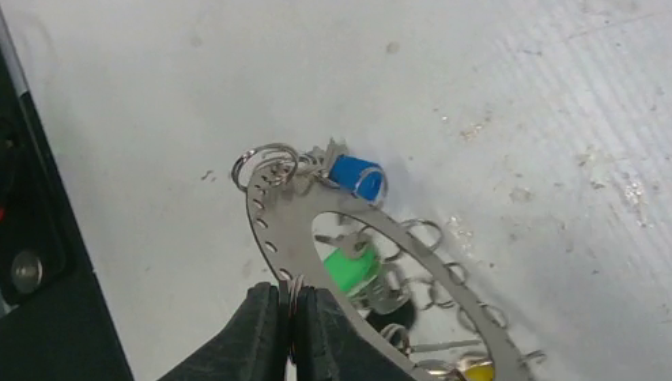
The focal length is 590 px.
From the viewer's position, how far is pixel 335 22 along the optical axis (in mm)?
327

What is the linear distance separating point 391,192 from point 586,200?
0.092 m

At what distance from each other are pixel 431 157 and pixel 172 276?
17.4 centimetres

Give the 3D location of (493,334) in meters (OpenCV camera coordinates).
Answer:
(0.073, 0.067, 0.277)

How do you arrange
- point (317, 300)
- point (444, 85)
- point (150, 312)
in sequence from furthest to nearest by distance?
point (150, 312), point (444, 85), point (317, 300)

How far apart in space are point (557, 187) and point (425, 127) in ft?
0.227

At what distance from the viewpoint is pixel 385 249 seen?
0.975ft

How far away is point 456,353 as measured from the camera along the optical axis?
280mm

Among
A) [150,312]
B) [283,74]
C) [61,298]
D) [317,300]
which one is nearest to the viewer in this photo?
[317,300]

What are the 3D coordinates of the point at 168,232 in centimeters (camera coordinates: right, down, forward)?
(-10.4, 2.6, 36.1)

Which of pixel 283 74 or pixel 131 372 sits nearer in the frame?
pixel 283 74

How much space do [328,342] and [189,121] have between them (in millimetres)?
282

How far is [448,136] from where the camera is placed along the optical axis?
297mm

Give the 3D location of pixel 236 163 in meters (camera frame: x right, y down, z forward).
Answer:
(-0.058, -0.015, 0.341)

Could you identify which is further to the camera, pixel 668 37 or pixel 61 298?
pixel 61 298

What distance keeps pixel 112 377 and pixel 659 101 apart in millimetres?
341

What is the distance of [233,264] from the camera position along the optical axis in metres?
0.340

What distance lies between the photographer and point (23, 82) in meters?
0.424

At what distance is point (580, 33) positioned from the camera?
27.8cm

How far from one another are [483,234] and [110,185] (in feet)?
0.788

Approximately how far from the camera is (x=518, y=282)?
27.8 cm

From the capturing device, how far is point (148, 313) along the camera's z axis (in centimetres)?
36.2

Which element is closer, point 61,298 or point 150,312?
point 150,312
